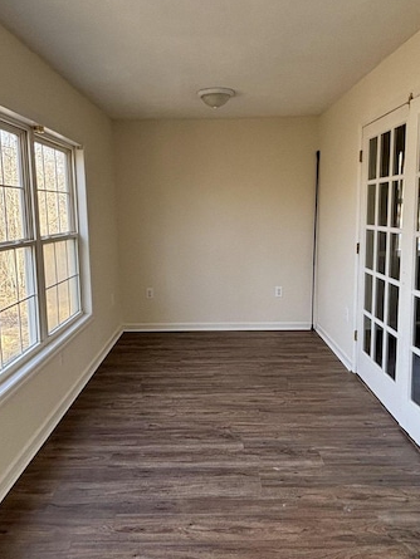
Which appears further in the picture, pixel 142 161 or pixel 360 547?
pixel 142 161

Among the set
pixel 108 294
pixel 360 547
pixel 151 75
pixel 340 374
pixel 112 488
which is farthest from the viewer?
pixel 108 294

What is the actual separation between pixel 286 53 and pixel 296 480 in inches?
103

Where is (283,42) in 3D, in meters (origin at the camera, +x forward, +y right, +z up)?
(2.54, 0.45, 1.46)

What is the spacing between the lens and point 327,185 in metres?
4.43

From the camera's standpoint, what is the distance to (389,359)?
302 cm

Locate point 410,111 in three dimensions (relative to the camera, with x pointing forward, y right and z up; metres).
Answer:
(2.54, 1.21, 1.02)

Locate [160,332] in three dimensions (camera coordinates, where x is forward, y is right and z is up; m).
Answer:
(5.06, -0.61, -0.63)

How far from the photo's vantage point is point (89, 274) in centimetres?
381

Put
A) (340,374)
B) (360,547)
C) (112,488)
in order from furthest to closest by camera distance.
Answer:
(340,374)
(112,488)
(360,547)

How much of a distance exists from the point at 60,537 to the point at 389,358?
2.32 metres

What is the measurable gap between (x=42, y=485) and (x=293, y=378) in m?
2.15

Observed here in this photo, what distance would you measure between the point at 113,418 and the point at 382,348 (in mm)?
2005

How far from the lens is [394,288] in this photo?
113 inches

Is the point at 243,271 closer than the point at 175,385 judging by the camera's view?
No

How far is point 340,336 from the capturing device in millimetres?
4129

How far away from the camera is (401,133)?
2735 mm

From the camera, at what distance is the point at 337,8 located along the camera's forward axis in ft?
6.88

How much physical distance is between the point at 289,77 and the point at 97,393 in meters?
2.93

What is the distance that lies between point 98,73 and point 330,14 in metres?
1.71

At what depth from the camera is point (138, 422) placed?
2904 millimetres

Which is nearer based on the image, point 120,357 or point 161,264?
point 120,357

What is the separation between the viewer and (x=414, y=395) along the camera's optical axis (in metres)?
2.66
